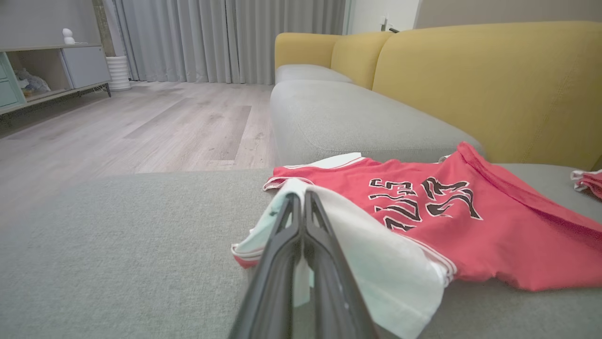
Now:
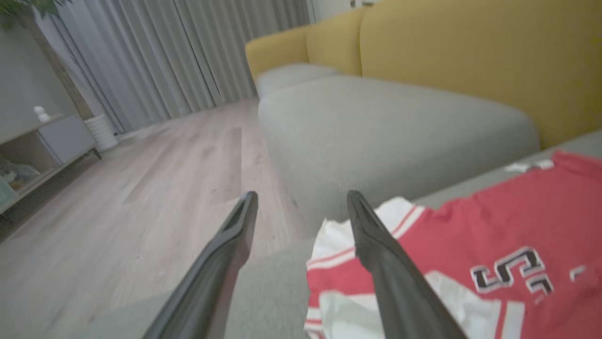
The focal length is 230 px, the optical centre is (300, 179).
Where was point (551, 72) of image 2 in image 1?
[507, 116]
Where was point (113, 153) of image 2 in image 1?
[123, 95]
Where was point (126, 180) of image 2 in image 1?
[131, 120]
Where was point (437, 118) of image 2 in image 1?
[411, 126]
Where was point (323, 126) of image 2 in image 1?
[322, 110]
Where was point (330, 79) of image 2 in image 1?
[342, 83]
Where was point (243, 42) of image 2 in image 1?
[276, 33]
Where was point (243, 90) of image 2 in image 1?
[262, 76]
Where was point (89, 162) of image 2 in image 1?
[98, 96]
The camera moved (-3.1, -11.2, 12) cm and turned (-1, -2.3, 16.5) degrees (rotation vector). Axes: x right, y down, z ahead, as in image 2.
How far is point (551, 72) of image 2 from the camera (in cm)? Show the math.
In image 1: (507, 116)
Lens distortion: too large to triangulate
Depth ~ 48.8 cm
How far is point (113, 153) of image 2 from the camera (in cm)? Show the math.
In image 1: (123, 95)
Lens distortion: small
With the camera's turn undone = (123, 95) rotated by (1, 2.3, -16.5) degrees = (120, 144)
Shift in y = 144 - 153 = -9 px, too small to triangulate
Depth ~ 233.2 cm
